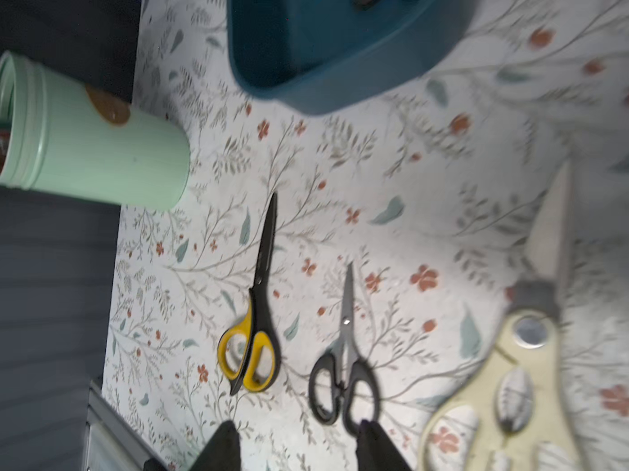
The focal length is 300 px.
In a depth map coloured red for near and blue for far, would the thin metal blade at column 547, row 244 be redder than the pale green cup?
yes

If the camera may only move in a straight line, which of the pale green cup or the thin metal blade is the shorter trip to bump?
the thin metal blade

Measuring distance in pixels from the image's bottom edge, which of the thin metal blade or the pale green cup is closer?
the thin metal blade

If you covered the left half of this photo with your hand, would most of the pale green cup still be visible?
no

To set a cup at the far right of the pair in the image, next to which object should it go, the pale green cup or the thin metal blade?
the thin metal blade

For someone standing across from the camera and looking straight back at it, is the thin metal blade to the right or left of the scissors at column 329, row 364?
left

